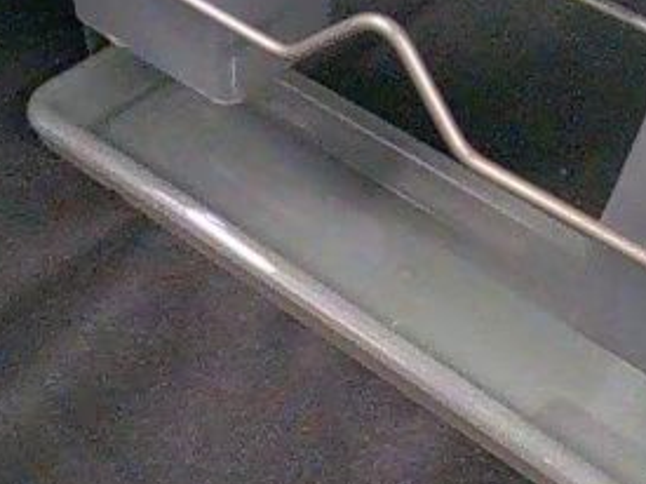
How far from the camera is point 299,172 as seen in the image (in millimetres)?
270

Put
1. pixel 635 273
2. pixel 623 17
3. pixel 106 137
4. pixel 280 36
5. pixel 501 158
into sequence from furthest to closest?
pixel 501 158 → pixel 106 137 → pixel 280 36 → pixel 623 17 → pixel 635 273

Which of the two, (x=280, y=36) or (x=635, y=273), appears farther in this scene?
(x=280, y=36)

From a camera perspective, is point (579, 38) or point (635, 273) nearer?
point (635, 273)

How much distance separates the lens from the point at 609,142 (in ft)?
1.01

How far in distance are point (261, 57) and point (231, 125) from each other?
5.5 cm

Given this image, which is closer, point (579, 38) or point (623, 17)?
point (623, 17)

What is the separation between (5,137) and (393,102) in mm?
123

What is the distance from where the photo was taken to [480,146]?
301 mm

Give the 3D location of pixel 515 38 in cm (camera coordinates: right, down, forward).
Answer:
(6.7, -7.0, 33.7)

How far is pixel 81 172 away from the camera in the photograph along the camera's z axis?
0.894 ft

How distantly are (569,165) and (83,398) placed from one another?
0.17 metres

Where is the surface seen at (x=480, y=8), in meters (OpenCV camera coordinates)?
(0.056, -0.083, 0.346)

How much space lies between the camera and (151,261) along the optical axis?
0.834 ft

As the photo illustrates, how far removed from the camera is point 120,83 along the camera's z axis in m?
0.28

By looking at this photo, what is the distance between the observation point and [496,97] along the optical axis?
12.45 inches

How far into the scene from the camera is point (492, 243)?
25.9 centimetres

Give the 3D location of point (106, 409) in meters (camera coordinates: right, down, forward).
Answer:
(-0.054, 0.042, 0.225)

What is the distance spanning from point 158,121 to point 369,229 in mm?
72

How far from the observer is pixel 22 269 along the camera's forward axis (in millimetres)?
249

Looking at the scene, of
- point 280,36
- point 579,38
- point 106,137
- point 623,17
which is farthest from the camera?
point 579,38

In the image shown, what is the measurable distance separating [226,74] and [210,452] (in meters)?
0.09

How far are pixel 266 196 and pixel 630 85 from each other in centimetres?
14.0
